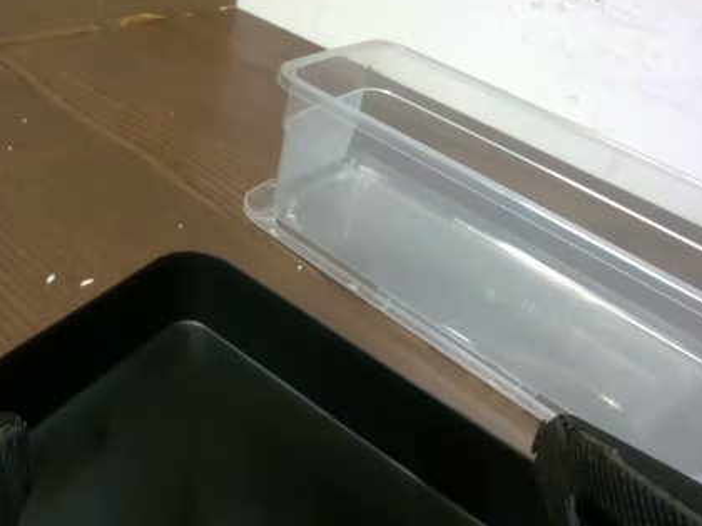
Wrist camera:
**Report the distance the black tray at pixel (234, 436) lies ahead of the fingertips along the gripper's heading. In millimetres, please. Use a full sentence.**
In the pointing direction, the distance still to close between the jaws and the black tray at pixel (234, 436) is 108 millimetres.

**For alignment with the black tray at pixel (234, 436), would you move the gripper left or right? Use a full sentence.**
The lateral correction needed for the black tray at pixel (234, 436) is to the left.

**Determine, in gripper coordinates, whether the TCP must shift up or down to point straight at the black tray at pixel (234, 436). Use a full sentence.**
For pointing at the black tray at pixel (234, 436), the required vertical shift in gripper coordinates is down.

